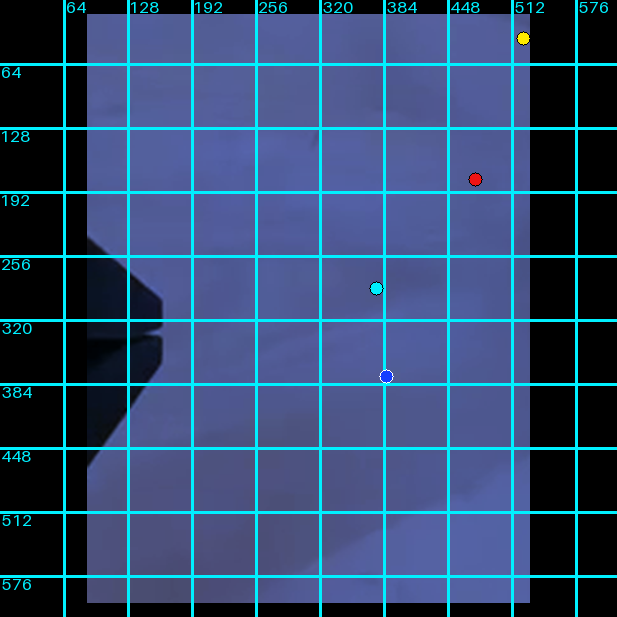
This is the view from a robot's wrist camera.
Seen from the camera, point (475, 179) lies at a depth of 0.335 m.
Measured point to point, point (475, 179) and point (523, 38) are 0.078 m apart.
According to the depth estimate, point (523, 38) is 0.362 m from the camera.
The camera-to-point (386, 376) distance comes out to 0.297 m.
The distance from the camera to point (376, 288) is 0.293 m.
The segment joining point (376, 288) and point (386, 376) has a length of 0.032 m.
